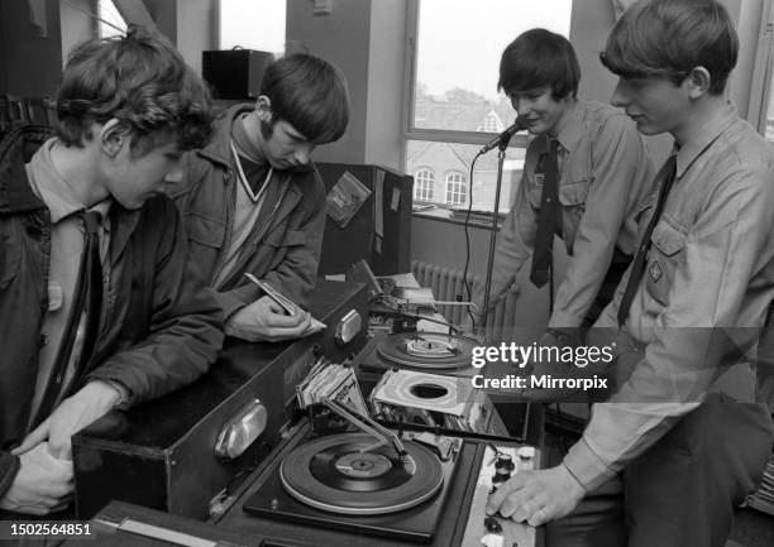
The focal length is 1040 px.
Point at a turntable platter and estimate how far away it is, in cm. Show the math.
Pixel: (359, 475)
Edge pixels: (280, 471), (443, 479)
Size in the image = √((443 − 280)² + (479 − 471)²) = 163 px
Actual size ≈ 27.0 cm
Distance = focal length × actual size ÷ size in the image = 1040 × 27.0 ÷ 163 = 172.3 cm
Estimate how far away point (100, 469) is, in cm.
161.6
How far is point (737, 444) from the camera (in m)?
1.938
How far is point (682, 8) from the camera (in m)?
1.956
